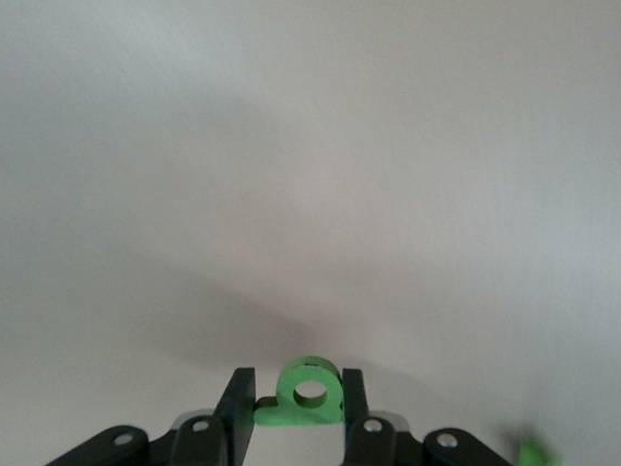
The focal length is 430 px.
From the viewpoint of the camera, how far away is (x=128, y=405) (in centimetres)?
19.3

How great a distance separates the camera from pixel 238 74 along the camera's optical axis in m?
0.172

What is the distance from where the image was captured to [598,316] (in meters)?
0.173

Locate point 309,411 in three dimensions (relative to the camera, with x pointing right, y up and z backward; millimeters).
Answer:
(0, -62, -145)

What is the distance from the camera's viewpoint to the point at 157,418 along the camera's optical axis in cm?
19.2

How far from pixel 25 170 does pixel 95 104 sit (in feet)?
0.138

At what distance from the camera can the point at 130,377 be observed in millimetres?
191

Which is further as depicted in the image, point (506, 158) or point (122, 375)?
point (122, 375)

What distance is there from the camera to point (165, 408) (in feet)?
0.628

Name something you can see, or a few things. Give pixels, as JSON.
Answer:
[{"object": "bright green letter", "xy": [307, 394]}]

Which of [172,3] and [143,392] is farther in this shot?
[143,392]

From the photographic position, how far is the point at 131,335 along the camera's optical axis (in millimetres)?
188

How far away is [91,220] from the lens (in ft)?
0.602

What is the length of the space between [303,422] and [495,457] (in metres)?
0.068

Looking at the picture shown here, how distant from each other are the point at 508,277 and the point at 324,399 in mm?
92

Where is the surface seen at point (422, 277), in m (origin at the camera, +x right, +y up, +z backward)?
(0.047, -0.019, -0.176)

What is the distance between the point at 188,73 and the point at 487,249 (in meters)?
0.141
